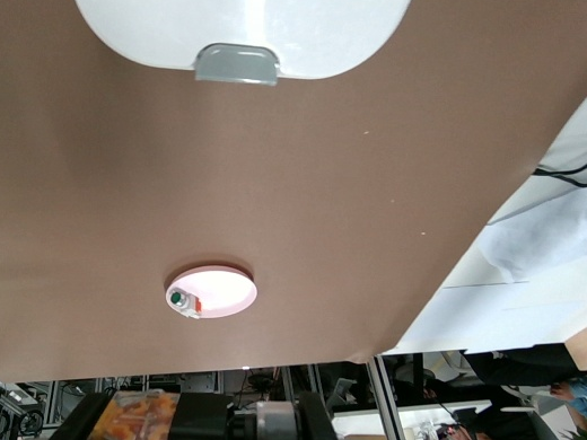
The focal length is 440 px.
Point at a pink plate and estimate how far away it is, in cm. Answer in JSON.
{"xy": [217, 289], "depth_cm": 86.6}
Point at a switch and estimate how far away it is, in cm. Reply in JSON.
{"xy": [186, 304], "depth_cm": 88.4}
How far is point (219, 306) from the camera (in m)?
0.919
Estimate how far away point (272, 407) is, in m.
0.142
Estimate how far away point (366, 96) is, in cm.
54.6
